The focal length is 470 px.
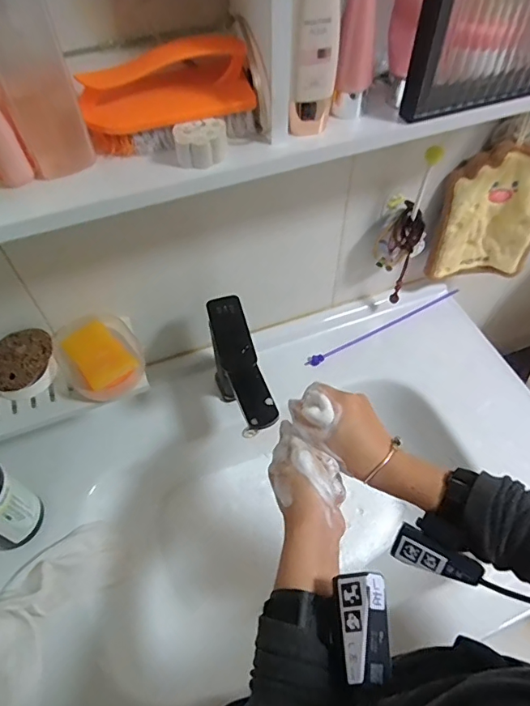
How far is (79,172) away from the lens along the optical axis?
1.257 feet

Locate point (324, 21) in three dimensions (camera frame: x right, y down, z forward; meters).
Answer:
(0.042, -0.235, 0.335)

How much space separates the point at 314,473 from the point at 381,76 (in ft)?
1.24

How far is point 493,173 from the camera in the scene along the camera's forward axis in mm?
621

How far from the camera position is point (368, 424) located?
441 mm

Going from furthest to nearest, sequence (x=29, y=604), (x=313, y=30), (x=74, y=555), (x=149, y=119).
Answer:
(x=74, y=555) → (x=29, y=604) → (x=149, y=119) → (x=313, y=30)

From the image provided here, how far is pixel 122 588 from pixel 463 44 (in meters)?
0.68

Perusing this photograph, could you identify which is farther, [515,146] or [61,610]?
[515,146]

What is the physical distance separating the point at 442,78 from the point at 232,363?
351 millimetres

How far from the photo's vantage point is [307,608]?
1.118 ft

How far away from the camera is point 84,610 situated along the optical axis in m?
0.55

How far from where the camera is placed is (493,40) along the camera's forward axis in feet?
1.30

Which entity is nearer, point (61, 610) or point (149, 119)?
point (149, 119)

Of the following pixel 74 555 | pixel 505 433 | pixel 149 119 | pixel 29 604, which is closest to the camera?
pixel 149 119

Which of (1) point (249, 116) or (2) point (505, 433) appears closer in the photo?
(1) point (249, 116)

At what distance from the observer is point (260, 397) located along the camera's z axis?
0.57 m

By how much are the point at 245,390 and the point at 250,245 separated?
0.799 feet

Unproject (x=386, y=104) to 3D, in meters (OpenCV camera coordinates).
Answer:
(0.113, -0.232, 0.440)

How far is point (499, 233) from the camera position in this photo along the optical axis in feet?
2.25

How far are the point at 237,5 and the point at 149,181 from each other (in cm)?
15.2

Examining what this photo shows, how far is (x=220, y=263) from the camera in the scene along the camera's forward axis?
0.69 m

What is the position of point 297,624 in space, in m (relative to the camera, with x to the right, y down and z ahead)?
(0.022, 0.191, 0.331)

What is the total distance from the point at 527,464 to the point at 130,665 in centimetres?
55.1
